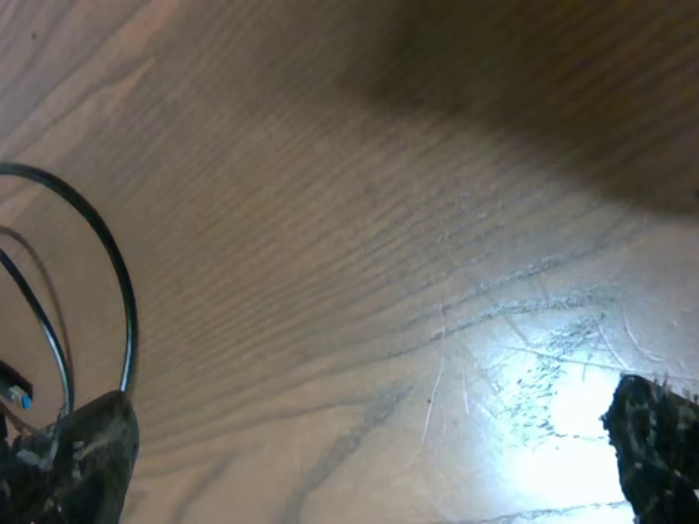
What lateral correction lines the TCP up with the plug near column 3, row 377?
Answer:
Left: 9.4 inches.
Along the approach axis only, how far from the fingertips to the plug near column 3, row 377?
Answer:
7.0 inches.
